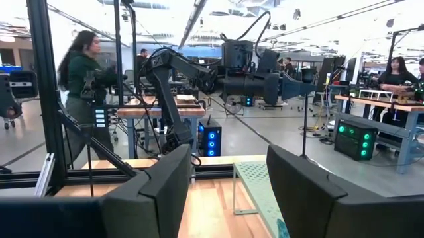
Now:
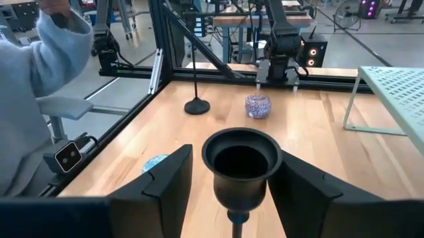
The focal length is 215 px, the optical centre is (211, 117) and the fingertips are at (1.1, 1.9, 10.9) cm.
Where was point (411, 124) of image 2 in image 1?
[260, 207]
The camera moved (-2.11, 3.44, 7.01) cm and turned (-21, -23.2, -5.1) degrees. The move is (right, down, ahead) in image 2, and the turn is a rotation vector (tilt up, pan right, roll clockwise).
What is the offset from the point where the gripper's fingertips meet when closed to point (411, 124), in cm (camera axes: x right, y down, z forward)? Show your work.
Same point in image 1: (260, 207)
Lens distortion: small
With the camera's turn undone = (260, 207) rotated by (21, 23.2, 5.1) degrees = (352, 139)
Disparity in x = 352 - 411 = -59 px
Pixels from centre = 352 - 211 = 141 px
Depth = (focal length * move right - pixels from centre * move ahead) / disparity = (215 * (-2.11) - 141 * 7.01) / (-59) = (-453.65 - 988.41) / (-59) = -1442.06 / (-59) = 24.4 cm
Right of the camera: about 23.0 cm
Down from the camera: about 0.8 cm
Offset = (right, down, depth) - fingertips = (23.0, 0.8, 24.4) - (1.1, 1.9, 10.9) = (21.9, -1.1, 13.5) cm
Is that point where the fingertips would close? no
